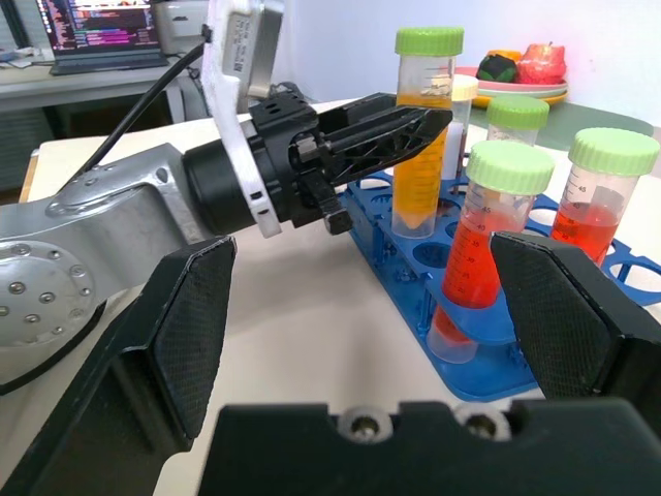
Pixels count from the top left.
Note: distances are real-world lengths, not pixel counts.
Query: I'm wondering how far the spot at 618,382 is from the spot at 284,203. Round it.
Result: around 15 cm
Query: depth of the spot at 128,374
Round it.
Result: around 6 cm
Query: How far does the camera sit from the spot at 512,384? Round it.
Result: around 20 cm
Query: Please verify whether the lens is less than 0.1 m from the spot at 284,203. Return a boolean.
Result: false
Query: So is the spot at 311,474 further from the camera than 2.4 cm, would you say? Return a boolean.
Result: true
